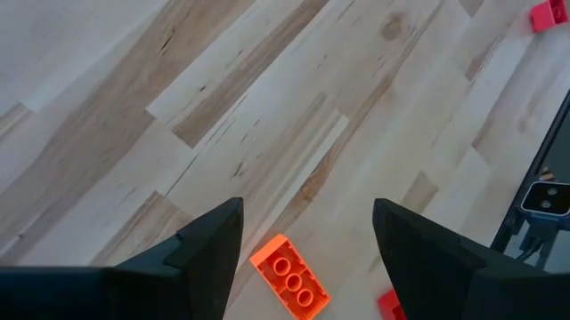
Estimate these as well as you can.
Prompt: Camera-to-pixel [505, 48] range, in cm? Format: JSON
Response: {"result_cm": 35.2}

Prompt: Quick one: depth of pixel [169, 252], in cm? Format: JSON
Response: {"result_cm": 6.5}

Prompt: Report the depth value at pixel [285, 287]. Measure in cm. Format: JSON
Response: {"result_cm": 21.9}

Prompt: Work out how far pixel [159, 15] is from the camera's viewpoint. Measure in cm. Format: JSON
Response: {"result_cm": 21.6}

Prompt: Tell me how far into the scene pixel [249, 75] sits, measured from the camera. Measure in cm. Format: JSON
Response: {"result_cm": 23.8}

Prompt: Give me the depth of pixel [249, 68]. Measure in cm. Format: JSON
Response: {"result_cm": 23.9}

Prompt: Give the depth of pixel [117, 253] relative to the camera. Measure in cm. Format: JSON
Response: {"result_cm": 19.9}

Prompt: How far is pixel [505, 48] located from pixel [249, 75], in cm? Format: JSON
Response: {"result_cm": 32.9}

